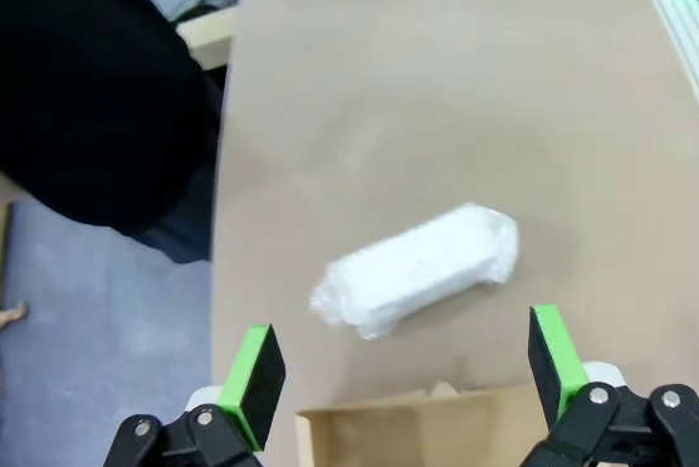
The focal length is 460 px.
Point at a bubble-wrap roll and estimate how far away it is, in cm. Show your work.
Pixel: (465, 248)
Opposite edges: (320, 314), (517, 229)
Apparent size = √((517 - 320)² + (314 - 229)²) = 215 px
True size ≈ 17.8 cm
Depth = focal length · true size / apparent size = 460 · 17.8 / 215 = 38.1 cm
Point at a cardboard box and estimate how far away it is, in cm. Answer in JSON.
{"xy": [474, 437], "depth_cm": 38.9}
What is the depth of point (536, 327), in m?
0.135
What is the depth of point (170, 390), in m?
1.404
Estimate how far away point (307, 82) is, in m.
0.555
